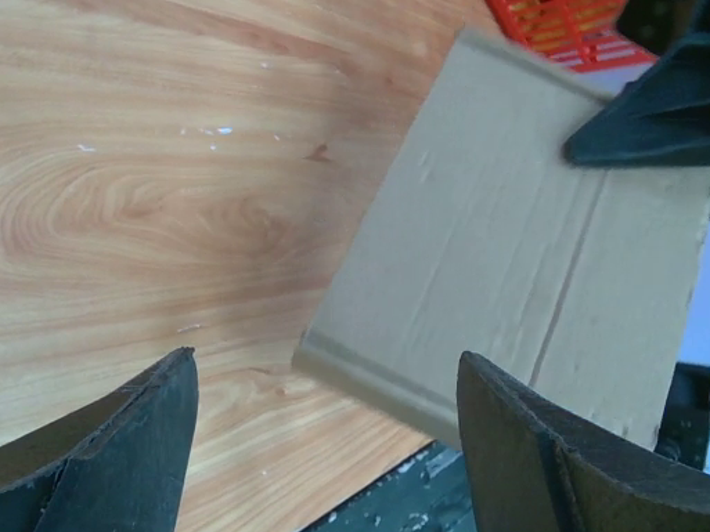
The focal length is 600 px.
lens-to-box at pixel (x=510, y=259) distance: 26 cm
deeper object, point (x=426, y=71) vs point (x=129, y=398): point (x=426, y=71)
camera depth of point (x=539, y=84): 29 cm
farther from viewpoint point (x=143, y=460) vs point (x=364, y=156): point (x=364, y=156)
point-to-point distance the box at pixel (x=510, y=259)–point (x=426, y=71): 28 cm
distance camera to point (x=323, y=123): 37 cm
point (x=176, y=104) depth estimate: 28 cm
